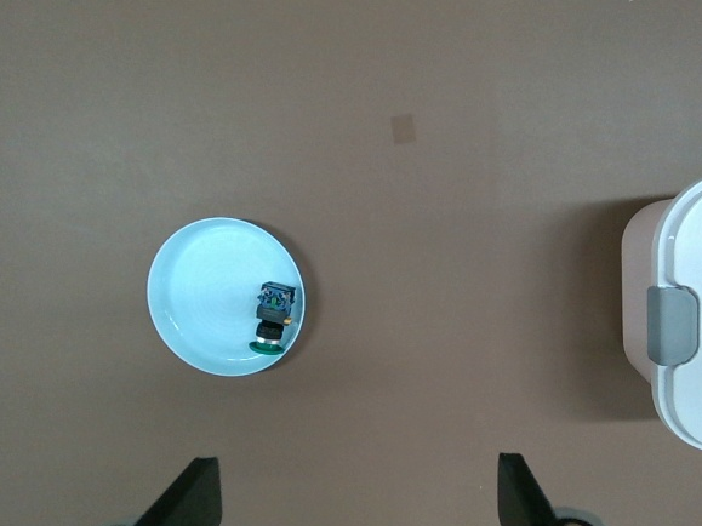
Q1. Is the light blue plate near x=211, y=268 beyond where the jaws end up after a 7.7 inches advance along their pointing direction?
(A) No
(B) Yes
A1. (B)

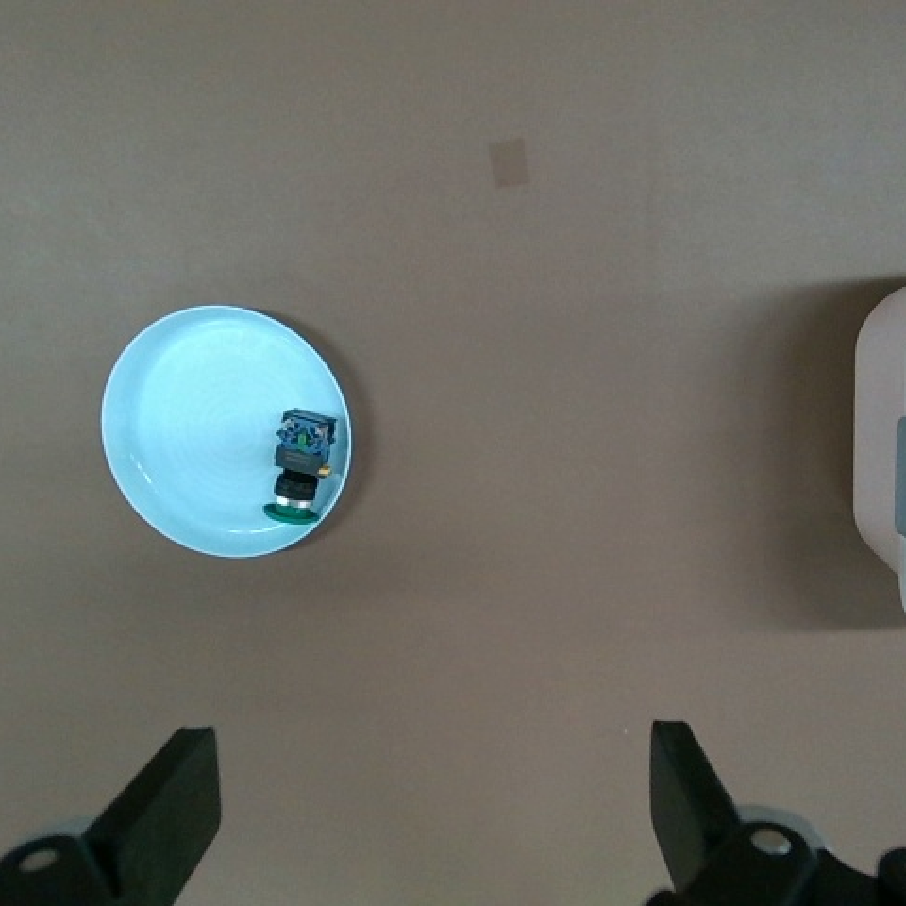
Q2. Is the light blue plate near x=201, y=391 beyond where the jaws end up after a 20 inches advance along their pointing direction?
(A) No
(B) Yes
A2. (A)

